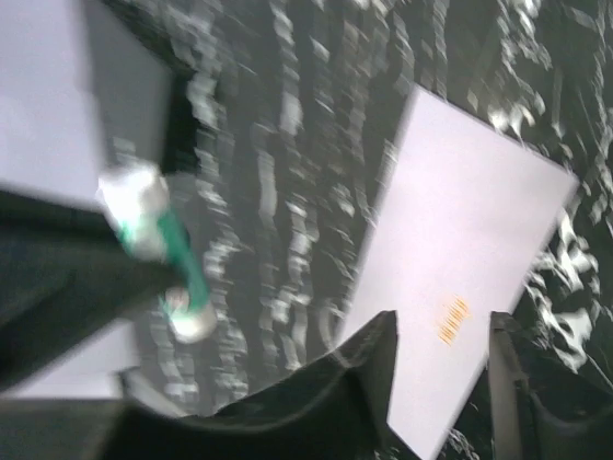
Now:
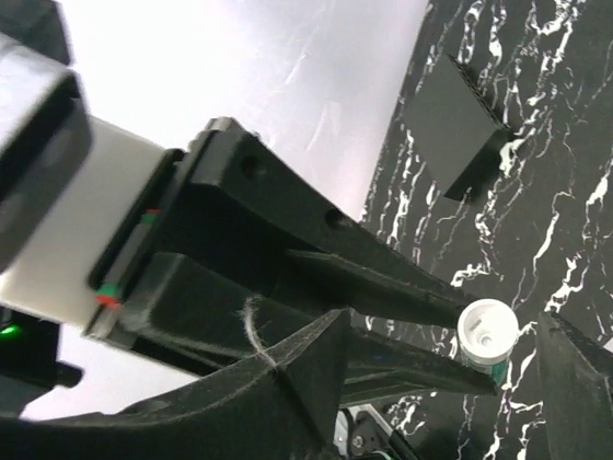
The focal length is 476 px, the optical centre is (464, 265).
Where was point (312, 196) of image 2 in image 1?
moved
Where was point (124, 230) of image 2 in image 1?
moved
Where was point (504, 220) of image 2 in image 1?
[232, 184]
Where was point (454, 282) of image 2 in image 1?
[208, 265]
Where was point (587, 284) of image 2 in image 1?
[321, 228]
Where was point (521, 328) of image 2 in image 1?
[284, 298]
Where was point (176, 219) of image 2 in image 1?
moved
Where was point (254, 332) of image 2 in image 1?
moved
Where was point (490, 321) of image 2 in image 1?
moved
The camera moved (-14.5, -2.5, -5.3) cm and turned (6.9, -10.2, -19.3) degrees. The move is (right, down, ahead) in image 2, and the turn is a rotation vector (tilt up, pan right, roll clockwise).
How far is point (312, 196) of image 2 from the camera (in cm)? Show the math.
Same point in image 1: it moved, so can't triangulate
Depth by eye ≈ 16.2 cm
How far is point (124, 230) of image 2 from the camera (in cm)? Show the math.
Same point in image 1: it moved, so can't triangulate
Depth by eye ≈ 13.5 cm
